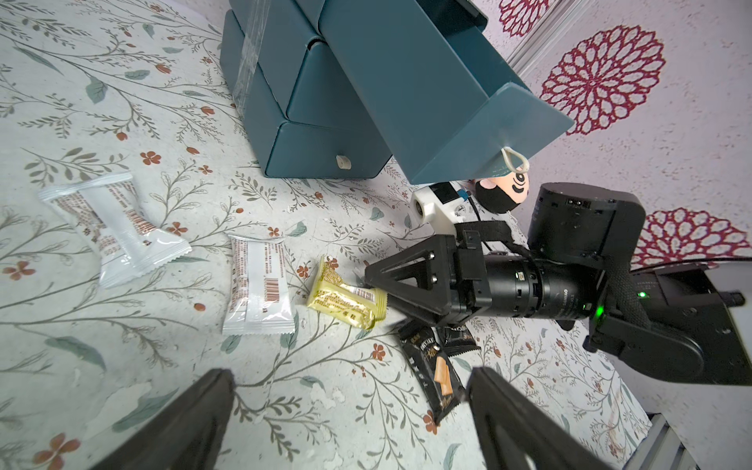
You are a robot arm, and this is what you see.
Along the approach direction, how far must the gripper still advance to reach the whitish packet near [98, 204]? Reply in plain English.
The gripper's remaining advance to be level with the whitish packet near [98, 204] is 11 cm.
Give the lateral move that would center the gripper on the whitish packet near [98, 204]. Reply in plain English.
Lining my fingers up with the whitish packet near [98, 204] takes a sideways move of 18 cm left.
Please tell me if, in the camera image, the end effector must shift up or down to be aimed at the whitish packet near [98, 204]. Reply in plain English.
To face the whitish packet near [98, 204] head-on, the arm should shift in its camera frame up.
